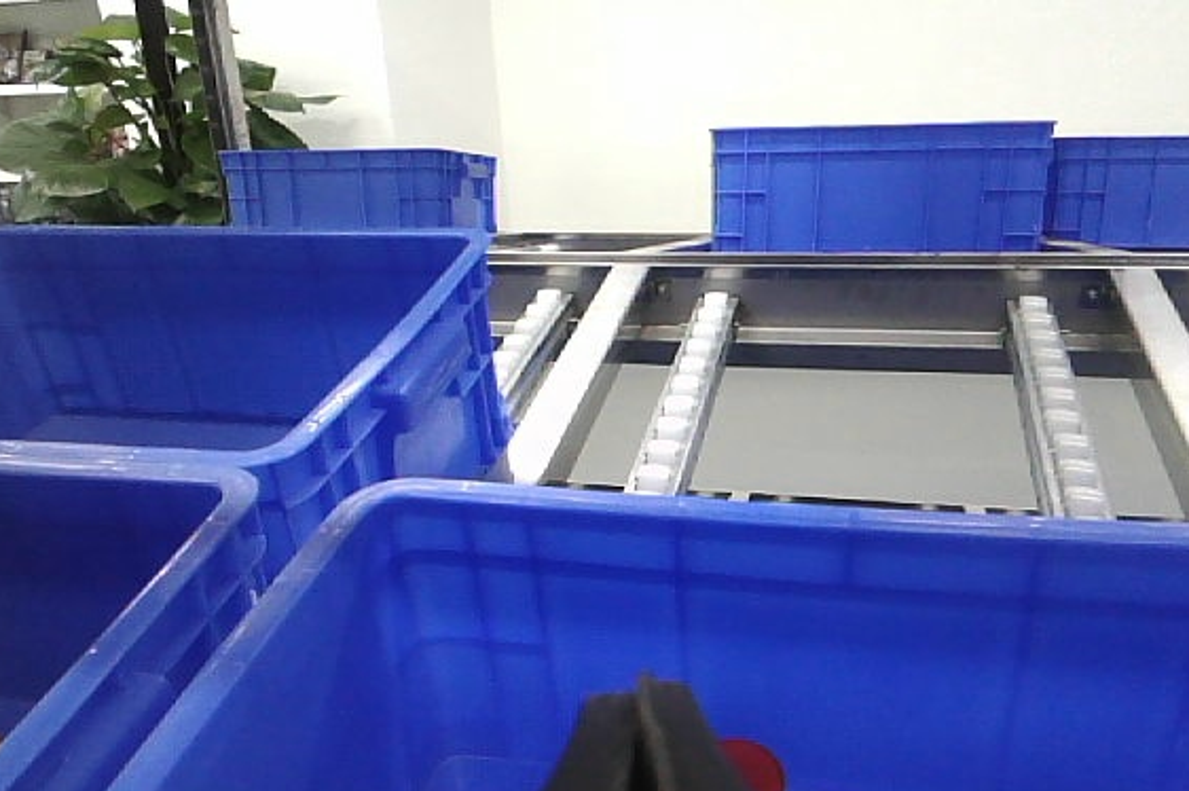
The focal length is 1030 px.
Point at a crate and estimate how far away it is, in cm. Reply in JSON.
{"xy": [923, 185], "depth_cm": 120.5}
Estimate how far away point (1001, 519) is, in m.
0.39
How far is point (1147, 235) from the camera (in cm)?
140.4
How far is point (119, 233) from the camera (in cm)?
76.7
